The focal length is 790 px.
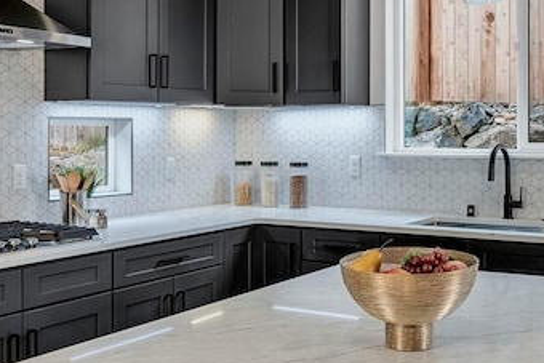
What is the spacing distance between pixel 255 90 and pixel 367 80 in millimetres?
658

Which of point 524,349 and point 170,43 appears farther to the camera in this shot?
point 170,43

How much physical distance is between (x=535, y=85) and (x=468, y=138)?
482mm

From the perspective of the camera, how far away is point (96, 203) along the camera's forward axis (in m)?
4.20

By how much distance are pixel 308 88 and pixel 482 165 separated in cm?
106

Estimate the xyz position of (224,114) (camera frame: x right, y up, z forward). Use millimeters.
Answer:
(-302, 435, 5092)

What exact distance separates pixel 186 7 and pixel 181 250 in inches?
51.7

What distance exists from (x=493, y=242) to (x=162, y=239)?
1.52 meters

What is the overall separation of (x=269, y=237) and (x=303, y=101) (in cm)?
80

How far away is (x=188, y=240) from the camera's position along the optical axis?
3840 millimetres

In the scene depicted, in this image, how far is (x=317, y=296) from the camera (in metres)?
2.22

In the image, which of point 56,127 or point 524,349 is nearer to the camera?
point 524,349

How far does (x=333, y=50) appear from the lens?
433 centimetres

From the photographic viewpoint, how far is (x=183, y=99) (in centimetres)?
421

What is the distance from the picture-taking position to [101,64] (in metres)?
3.73

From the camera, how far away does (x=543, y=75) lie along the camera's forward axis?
161 inches

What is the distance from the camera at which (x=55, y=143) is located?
4.00 metres

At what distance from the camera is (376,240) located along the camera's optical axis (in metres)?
3.87

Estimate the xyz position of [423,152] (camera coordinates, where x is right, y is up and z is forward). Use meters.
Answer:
(0.86, 0.16, 4.43)

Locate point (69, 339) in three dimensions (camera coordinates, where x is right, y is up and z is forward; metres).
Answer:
(-0.81, -0.63, 3.26)

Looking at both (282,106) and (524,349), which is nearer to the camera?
(524,349)
